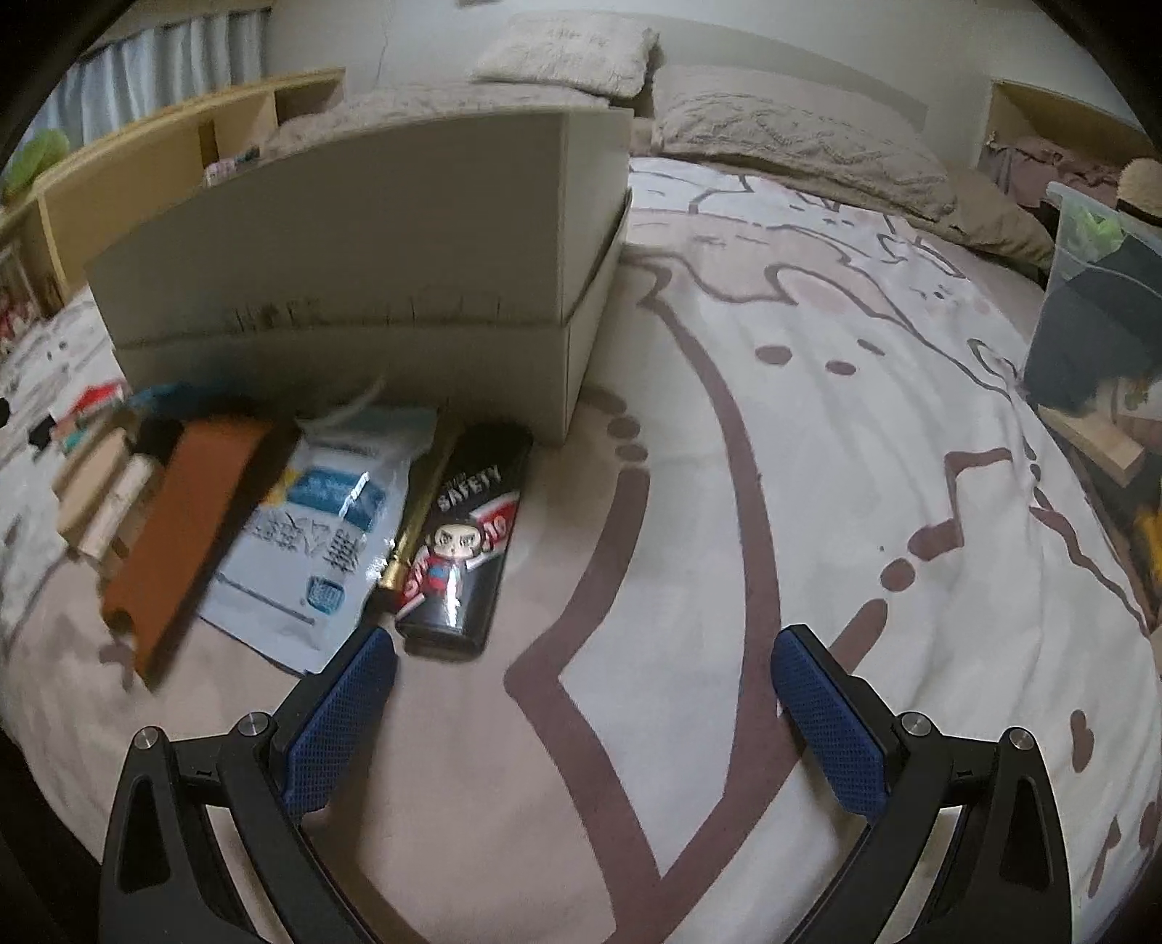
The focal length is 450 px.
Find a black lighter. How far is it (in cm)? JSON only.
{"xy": [454, 578], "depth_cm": 11.5}
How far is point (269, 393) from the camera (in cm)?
15.5
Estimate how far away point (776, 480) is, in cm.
15.2
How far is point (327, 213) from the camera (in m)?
0.102
